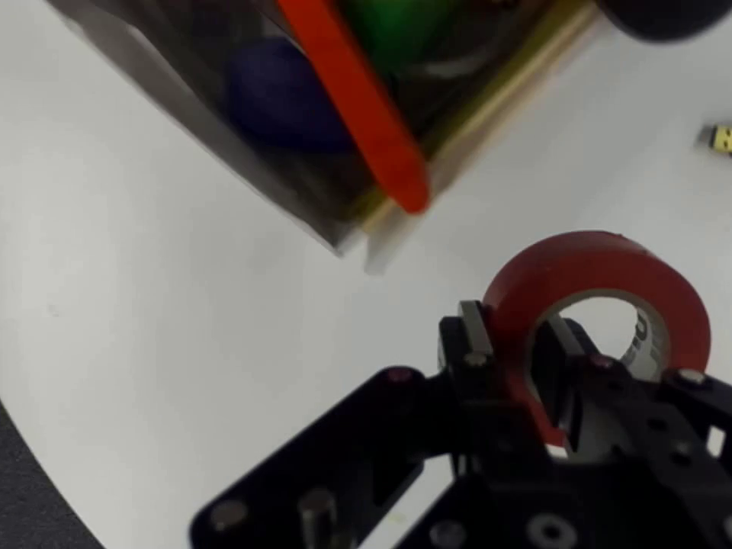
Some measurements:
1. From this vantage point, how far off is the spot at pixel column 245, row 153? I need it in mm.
216mm.
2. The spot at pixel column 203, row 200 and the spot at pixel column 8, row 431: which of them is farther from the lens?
The spot at pixel column 8, row 431.
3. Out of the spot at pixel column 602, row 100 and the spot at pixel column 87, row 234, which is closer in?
The spot at pixel column 602, row 100.
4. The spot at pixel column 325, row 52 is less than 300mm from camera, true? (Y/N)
Y.
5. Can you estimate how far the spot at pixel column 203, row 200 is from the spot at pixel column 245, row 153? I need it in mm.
104mm.
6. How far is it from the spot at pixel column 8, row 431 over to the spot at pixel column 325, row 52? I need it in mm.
1548mm.
